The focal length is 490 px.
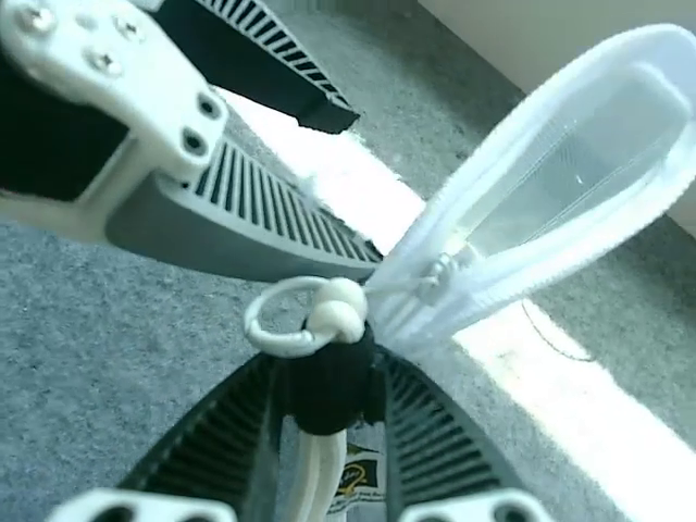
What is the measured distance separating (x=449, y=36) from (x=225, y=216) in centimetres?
45.6

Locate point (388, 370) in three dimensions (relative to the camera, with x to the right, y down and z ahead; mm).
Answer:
(7, 26, 117)

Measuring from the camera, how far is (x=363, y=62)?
0.425 m

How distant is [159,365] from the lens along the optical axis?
0.860 ft

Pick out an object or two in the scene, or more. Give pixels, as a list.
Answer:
- slider (440, 273)

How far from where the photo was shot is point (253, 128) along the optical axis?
0.355 metres

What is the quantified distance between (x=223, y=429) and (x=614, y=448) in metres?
0.312

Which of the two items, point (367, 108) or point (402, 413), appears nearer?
point (402, 413)

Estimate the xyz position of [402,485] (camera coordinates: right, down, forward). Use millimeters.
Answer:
(7, 37, 82)

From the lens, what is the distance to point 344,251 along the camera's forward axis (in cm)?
12.3

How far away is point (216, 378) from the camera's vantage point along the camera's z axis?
268 millimetres

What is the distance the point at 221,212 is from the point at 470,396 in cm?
25.5

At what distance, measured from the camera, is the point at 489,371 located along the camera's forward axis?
32.1 cm

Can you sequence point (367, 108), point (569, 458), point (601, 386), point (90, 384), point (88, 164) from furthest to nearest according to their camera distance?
1. point (367, 108)
2. point (601, 386)
3. point (569, 458)
4. point (90, 384)
5. point (88, 164)

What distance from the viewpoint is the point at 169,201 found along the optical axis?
0.085m

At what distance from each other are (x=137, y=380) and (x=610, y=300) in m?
0.336

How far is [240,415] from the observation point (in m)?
0.098

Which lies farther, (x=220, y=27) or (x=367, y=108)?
(x=367, y=108)
